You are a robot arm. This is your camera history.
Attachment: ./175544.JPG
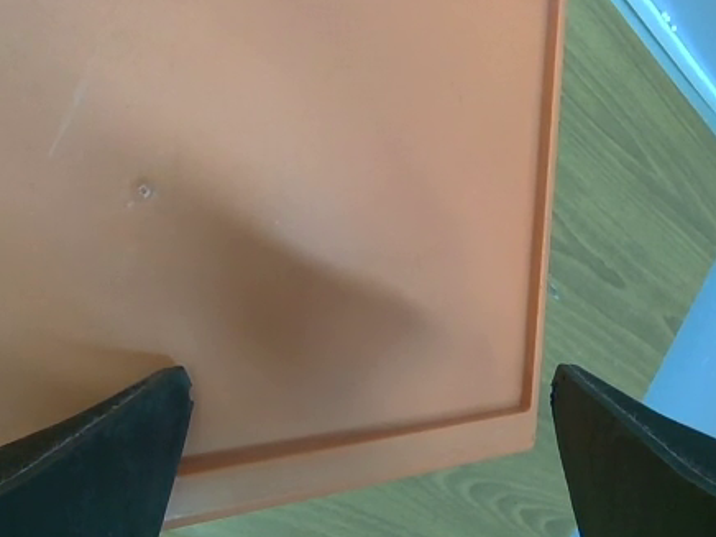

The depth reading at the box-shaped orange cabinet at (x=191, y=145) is fifteen centimetres.
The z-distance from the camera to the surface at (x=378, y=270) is seventeen centimetres.
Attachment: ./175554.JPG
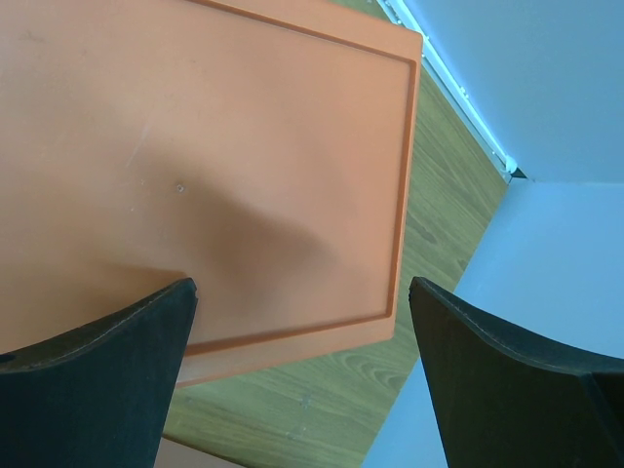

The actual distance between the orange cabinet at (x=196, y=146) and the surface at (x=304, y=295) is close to eight centimetres.
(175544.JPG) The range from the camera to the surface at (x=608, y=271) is forty-one centimetres.
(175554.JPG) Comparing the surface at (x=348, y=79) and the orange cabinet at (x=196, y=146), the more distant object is the surface at (x=348, y=79).
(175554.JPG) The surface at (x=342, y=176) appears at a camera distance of eighteen centimetres.
